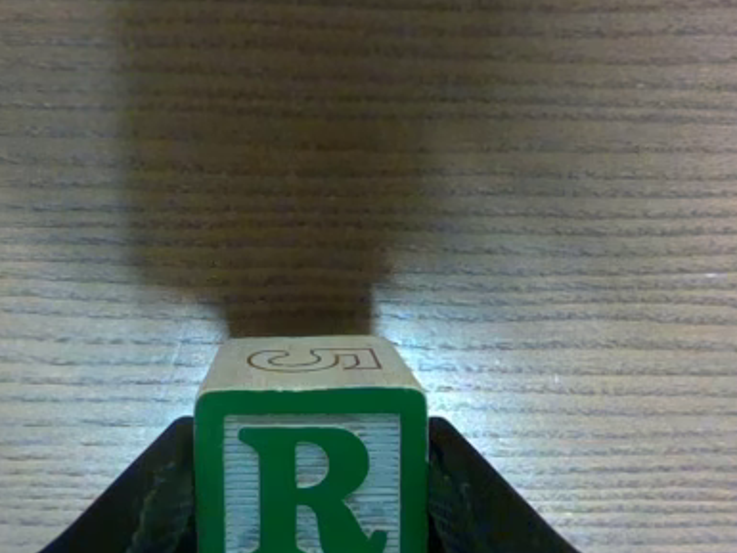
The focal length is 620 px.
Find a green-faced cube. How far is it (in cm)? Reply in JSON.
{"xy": [309, 402], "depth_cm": 8.0}
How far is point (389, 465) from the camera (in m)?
0.08
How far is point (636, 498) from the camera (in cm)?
13.2
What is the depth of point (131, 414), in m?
0.12
